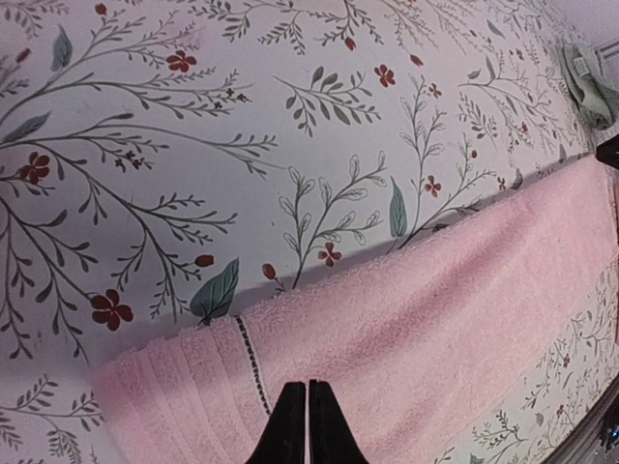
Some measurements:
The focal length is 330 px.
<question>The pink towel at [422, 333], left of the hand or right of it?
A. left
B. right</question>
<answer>B. right</answer>
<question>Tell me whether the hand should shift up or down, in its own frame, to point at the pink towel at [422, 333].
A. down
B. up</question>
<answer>A. down</answer>
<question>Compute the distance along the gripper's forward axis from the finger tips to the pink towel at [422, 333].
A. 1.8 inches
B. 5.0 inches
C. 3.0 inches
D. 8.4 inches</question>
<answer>C. 3.0 inches</answer>
